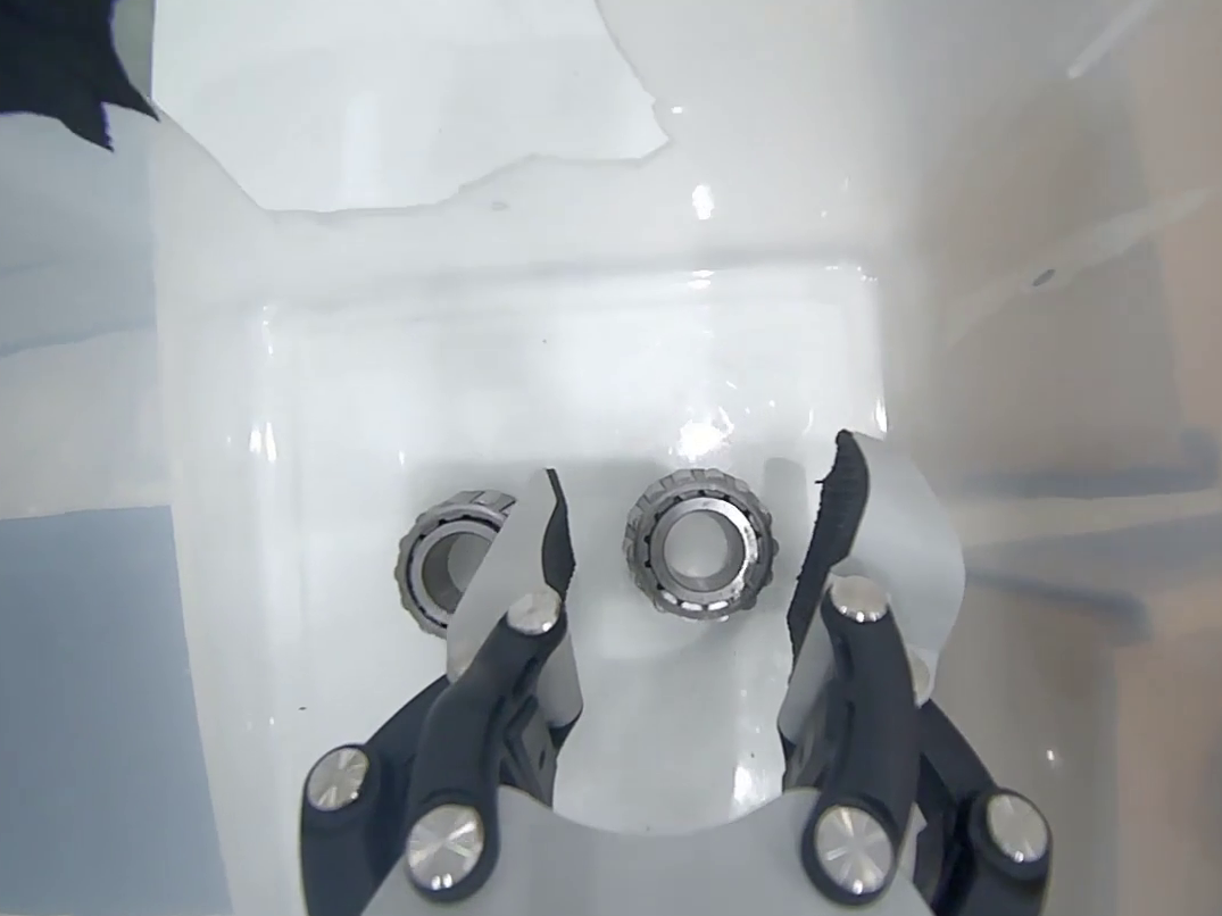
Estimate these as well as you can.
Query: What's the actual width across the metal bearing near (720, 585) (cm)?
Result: About 3.6 cm, judging by the image.
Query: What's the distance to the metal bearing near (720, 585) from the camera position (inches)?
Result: The metal bearing near (720, 585) sits about 5.2 in away.
